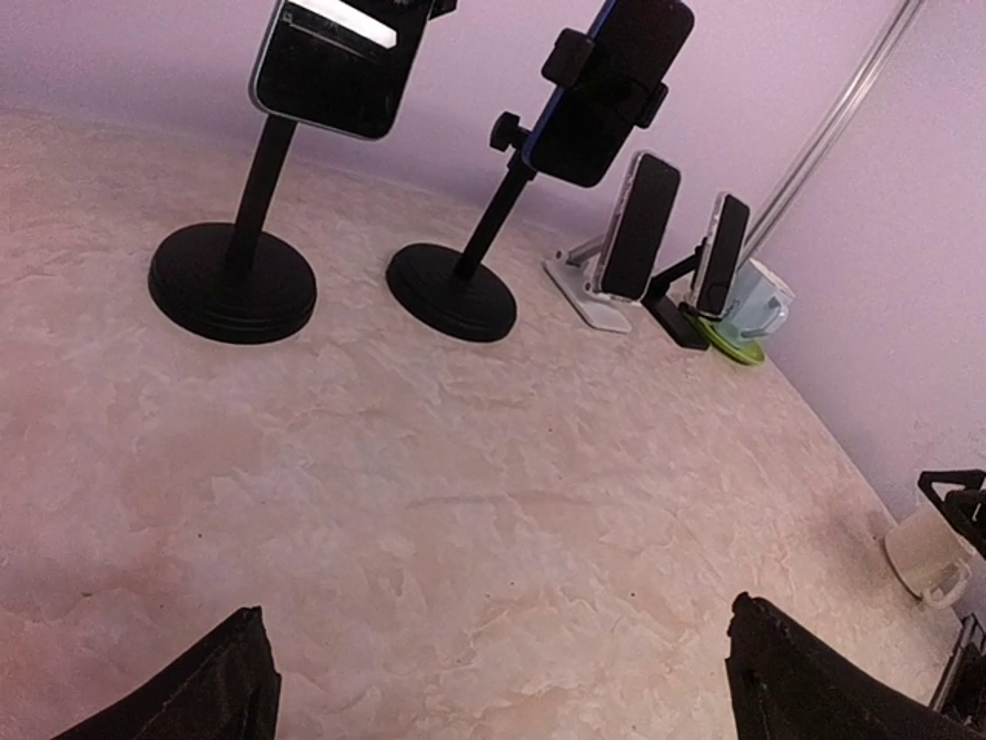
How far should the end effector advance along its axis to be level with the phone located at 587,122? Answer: 29.0 cm
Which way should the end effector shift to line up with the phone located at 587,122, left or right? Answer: right
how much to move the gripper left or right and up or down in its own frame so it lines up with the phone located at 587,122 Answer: 5.9 cm to the right, 8.9 cm up
